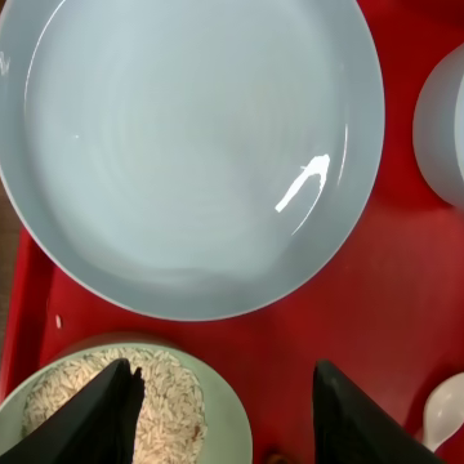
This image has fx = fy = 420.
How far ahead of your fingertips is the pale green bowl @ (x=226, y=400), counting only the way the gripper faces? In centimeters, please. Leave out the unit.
7.7

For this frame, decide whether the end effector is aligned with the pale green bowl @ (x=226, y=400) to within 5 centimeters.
No

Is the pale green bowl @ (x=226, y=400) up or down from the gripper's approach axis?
down

